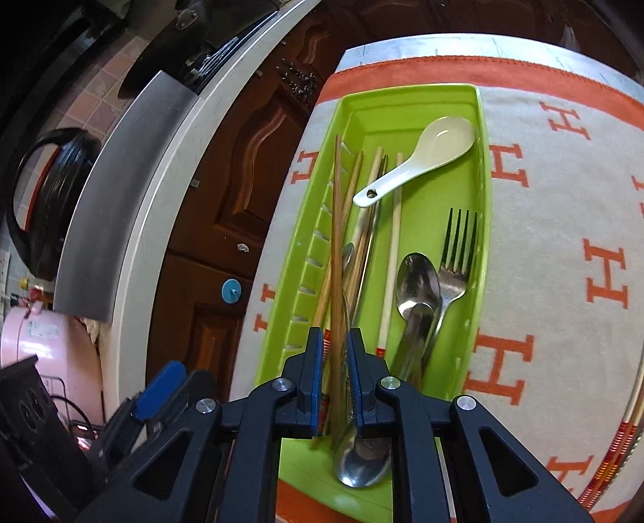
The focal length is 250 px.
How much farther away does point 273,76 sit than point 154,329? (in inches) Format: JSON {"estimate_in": 3.8}
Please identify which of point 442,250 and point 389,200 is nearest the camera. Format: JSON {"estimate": "point 442,250"}
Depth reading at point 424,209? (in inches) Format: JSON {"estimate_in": 6.5}
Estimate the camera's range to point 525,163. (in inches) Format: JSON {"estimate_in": 5.3}
